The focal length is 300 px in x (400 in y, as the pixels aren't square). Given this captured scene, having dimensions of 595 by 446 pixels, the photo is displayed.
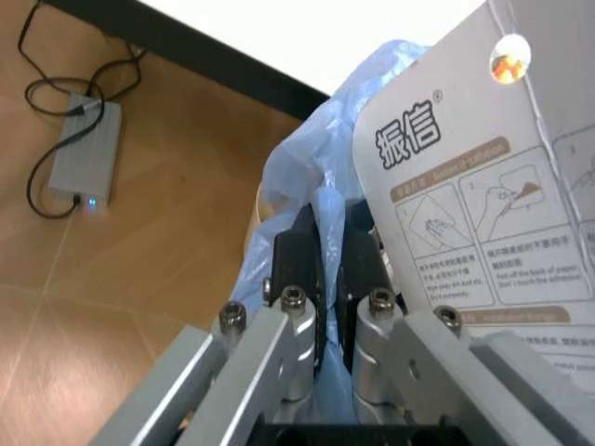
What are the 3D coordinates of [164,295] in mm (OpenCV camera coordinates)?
(-381, 142, 869)

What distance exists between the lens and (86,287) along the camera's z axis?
80.0 centimetres

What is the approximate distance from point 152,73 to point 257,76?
3.340 feet

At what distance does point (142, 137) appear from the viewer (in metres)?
0.99

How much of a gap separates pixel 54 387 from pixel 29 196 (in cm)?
39.2

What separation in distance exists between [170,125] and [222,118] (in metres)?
0.19

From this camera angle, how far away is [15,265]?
0.76 metres

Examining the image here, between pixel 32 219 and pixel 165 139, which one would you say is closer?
pixel 32 219

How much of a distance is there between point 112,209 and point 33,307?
0.26 metres

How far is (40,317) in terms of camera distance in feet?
2.44

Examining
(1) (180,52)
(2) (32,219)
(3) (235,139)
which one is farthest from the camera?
(3) (235,139)

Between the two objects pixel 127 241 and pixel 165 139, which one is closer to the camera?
pixel 127 241

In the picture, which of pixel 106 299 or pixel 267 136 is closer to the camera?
pixel 106 299

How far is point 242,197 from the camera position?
1.06m

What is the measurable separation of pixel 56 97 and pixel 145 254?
1.548 feet

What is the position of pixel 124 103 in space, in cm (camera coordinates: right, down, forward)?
(-57.5, -31.7, 99.7)

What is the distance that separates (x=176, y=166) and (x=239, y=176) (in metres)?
0.21

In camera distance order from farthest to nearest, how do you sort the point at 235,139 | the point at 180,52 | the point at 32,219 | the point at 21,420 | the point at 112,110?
1. the point at 235,139
2. the point at 112,110
3. the point at 32,219
4. the point at 21,420
5. the point at 180,52

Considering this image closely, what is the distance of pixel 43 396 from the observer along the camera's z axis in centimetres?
70.3

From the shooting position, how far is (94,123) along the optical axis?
2.958 feet

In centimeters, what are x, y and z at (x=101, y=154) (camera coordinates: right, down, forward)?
(-58.0, -16.9, 89.0)

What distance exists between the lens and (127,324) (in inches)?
31.95

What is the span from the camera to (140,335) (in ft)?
2.67
